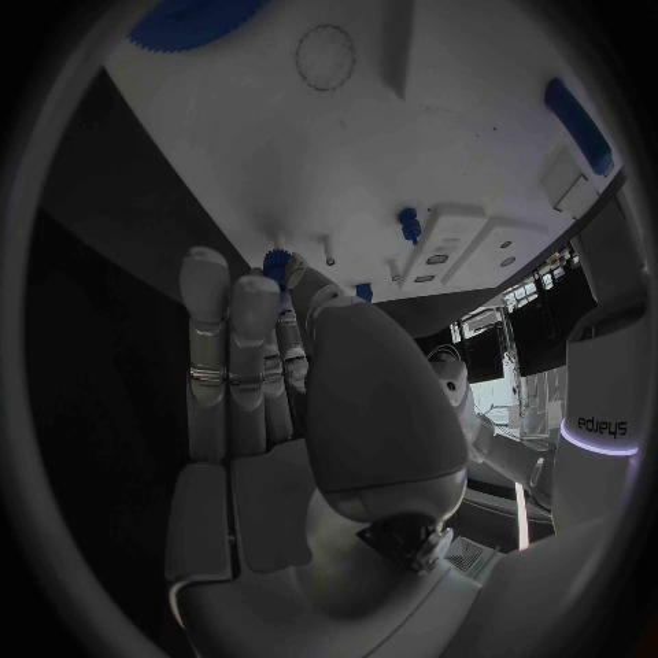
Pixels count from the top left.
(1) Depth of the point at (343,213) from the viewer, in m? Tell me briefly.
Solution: Looking through the camera, the point at (343,213) is about 0.118 m away.
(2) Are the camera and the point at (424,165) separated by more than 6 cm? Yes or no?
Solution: yes
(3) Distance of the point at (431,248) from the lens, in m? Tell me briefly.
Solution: The point at (431,248) has a depth from the camera of 0.148 m.
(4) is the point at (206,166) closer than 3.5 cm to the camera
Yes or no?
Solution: no
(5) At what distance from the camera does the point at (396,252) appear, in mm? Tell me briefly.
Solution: The distance between the lens and the point at (396,252) is 165 mm.
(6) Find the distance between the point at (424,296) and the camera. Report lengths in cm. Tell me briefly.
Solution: The distance between the lens and the point at (424,296) is 28.4 cm.
